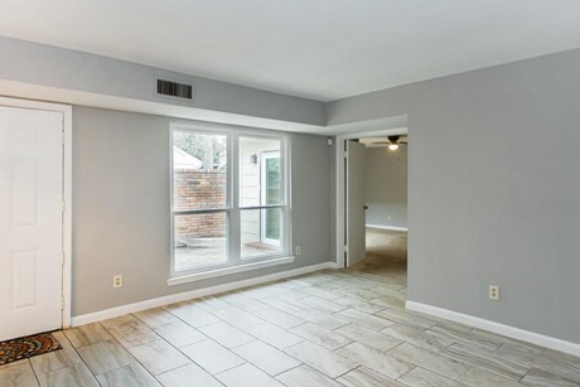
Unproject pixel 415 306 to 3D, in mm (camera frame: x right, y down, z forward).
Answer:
(1439, 1289, 4231)

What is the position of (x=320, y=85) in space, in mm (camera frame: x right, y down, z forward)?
(376, -1285, 4380)

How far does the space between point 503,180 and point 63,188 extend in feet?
14.3

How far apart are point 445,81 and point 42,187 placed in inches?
166

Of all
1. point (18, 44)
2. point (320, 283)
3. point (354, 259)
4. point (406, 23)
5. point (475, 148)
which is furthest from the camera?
point (354, 259)

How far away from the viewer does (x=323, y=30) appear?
111 inches

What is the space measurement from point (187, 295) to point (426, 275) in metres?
2.89

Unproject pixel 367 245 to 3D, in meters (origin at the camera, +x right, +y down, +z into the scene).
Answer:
(1.81, 1.18, 8.59)

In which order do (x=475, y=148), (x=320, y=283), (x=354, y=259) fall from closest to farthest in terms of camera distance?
(x=475, y=148) < (x=320, y=283) < (x=354, y=259)

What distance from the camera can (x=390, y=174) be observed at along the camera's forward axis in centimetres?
1148

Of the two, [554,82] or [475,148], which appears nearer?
[554,82]

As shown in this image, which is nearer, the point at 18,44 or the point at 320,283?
the point at 18,44

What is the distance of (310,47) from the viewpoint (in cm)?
316

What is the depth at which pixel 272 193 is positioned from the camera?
19.1 feet

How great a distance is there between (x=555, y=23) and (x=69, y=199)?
14.9ft

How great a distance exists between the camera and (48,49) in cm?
321

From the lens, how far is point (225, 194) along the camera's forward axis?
17.1ft

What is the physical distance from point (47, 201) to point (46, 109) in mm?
894

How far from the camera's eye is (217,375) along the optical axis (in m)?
2.96

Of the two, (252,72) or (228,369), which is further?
(252,72)

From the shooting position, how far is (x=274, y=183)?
5.84 meters

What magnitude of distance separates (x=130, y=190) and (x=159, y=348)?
5.82ft

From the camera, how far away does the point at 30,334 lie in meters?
3.82
